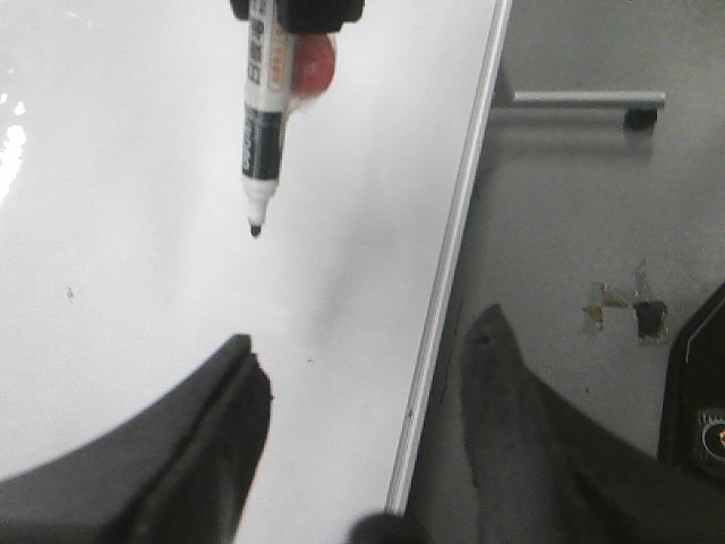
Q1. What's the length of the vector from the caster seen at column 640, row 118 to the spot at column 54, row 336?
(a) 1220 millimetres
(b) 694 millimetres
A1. a

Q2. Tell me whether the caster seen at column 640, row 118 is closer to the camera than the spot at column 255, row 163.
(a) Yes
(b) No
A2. b

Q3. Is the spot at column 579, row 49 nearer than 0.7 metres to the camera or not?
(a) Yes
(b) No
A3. b

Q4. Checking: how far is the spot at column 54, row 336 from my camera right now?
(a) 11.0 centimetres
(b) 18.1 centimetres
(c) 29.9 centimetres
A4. c

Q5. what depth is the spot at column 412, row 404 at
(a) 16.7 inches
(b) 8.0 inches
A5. a

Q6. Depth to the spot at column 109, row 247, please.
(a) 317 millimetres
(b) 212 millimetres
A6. a

